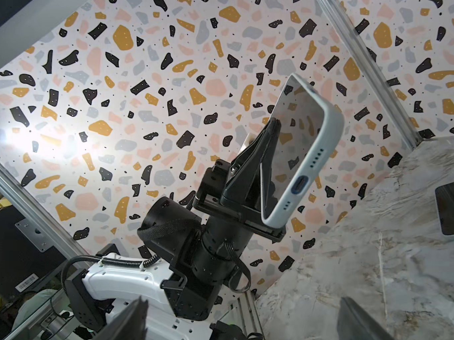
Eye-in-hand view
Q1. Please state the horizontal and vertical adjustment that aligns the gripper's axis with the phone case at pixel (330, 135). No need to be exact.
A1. right by 4 cm, up by 6 cm

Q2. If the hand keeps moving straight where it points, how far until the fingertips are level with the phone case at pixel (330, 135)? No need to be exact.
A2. 4 cm

